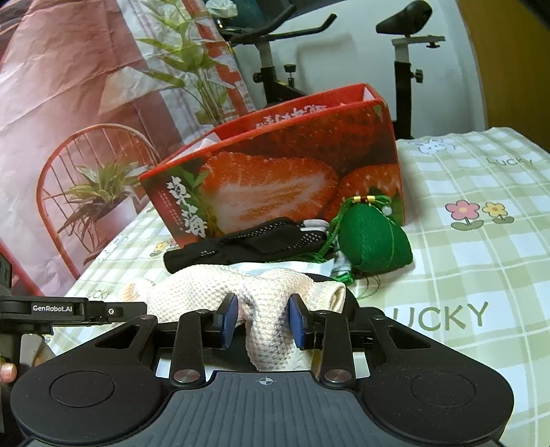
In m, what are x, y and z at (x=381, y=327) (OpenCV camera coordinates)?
(0.041, 0.030, 0.079)

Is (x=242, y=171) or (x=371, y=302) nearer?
(x=371, y=302)

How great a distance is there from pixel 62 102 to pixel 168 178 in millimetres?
565

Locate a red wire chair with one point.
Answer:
[68, 165]

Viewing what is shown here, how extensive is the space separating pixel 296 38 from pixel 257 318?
55.54 inches

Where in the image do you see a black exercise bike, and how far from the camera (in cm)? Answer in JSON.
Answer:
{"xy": [402, 52], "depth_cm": 61.4}

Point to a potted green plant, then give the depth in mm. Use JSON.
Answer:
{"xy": [96, 196], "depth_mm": 604}

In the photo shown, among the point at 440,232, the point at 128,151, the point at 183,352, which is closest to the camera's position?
the point at 183,352

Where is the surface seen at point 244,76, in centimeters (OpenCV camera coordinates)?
(-9.3, -83.9, 112.9)

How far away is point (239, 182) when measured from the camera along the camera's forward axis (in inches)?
10.40

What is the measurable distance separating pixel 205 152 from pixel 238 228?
0.328ft

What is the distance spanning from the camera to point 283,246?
24.2 centimetres

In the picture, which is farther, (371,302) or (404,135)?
(404,135)

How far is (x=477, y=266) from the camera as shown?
15.4cm

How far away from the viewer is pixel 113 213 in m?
0.650

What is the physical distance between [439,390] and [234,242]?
24.7cm

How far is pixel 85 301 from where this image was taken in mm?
162

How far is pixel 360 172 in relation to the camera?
216 millimetres

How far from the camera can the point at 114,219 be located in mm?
654

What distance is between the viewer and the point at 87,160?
569 mm
